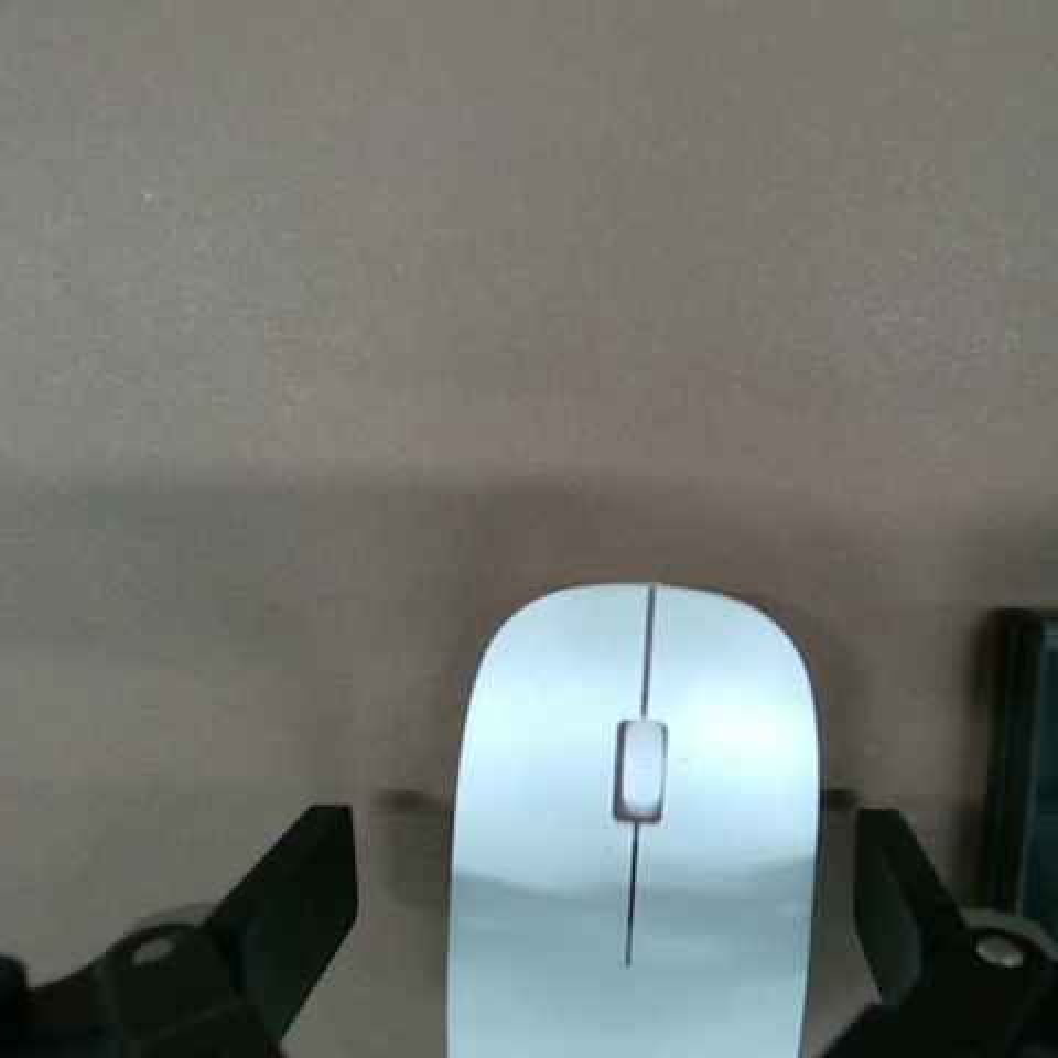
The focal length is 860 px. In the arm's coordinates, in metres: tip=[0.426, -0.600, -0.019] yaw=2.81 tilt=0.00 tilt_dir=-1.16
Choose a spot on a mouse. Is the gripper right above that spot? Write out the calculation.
Mouse: at (635, 832)
Spot straight below the gripper: (605, 861)
Offset right in the image ≈ 0.007 m
Offset up in the image ≈ 0.022 m
Image right, in the arm's axes = (cos(yaw), sin(yaw)) = (cos(2.81), sin(2.81)) = (-0.946, 0.326)
Image up, in the arm's axes = (-sin(yaw), cos(yaw)) = (-0.326, -0.946)
Move = offset right × image right + offset up × image up = 0.007 × (-0.946, 0.326) + 0.022 × (-0.326, -0.946) = (-0.014, -0.019) m
Goal = tip + move = (0.426, -0.600) + (-0.014, -0.019) = (0.412, -0.619) m
Distance to move = √((-0.014)² + (-0.019)²) = 0.024 m
Lined up (within 0.02 m)? 0.024 ≥ 0.02, so no
